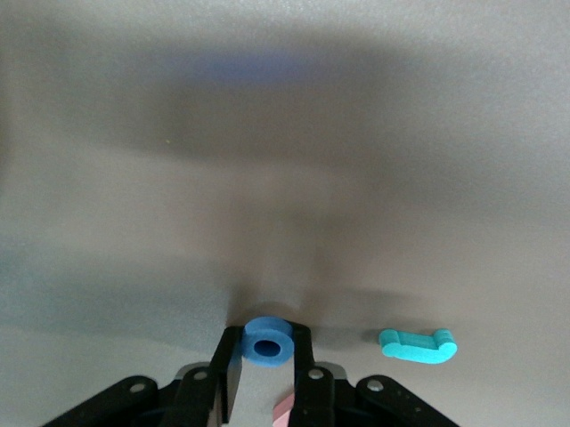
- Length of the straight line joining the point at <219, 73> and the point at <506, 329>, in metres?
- roughly 0.160 m
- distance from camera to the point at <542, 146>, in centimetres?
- About 11.4 cm from the camera.
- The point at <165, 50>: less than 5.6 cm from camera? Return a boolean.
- False
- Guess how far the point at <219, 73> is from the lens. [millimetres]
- 103 mm from the camera.
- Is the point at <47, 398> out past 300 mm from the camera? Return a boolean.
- False
